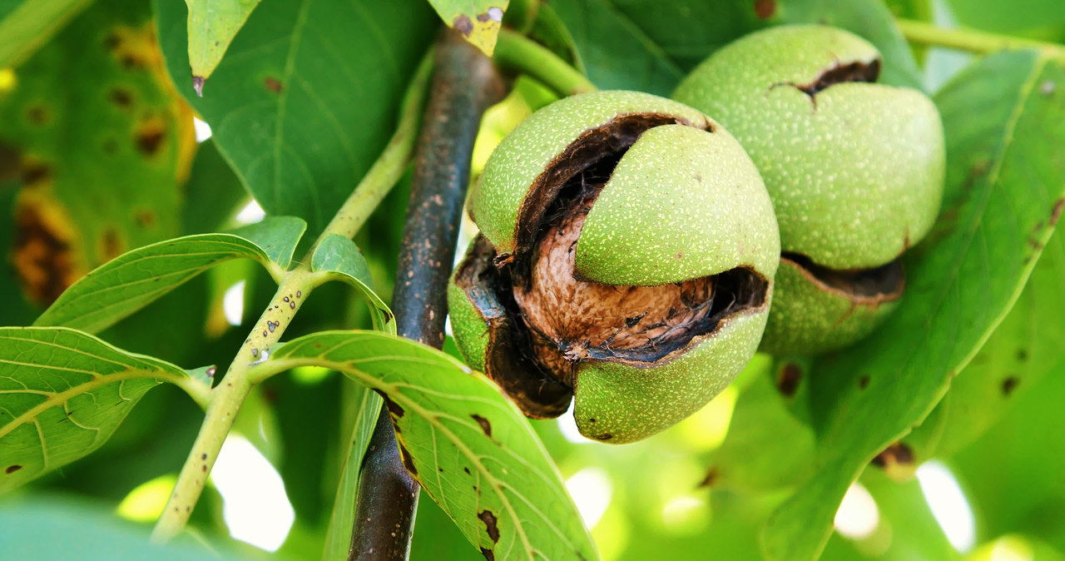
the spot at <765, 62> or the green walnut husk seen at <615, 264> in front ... green walnut husk seen at <615, 264>
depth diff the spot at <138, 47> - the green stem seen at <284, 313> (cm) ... 11
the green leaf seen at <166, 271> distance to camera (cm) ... 20
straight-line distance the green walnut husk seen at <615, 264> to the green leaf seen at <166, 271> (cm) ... 7
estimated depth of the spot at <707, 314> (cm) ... 20
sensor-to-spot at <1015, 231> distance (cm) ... 23
